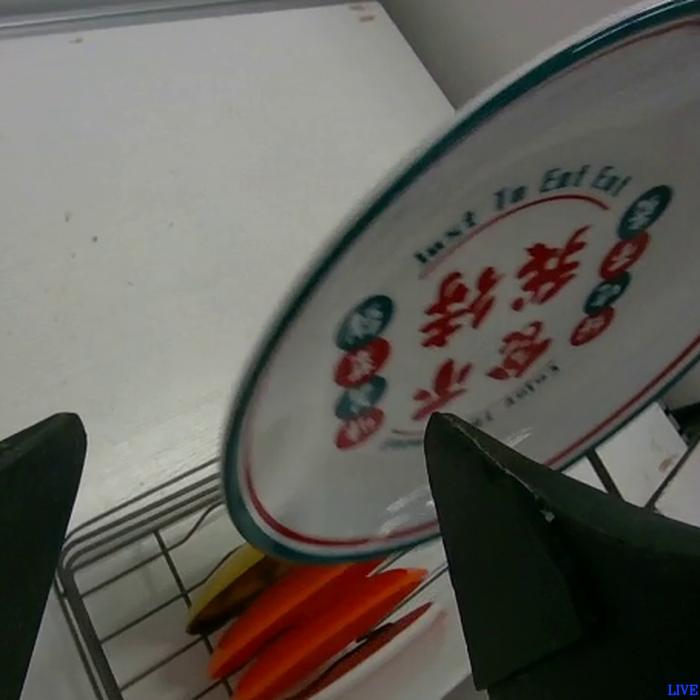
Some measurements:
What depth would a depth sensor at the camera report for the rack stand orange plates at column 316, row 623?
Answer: Roughly 309 millimeters
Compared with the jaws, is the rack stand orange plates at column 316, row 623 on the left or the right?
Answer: Right
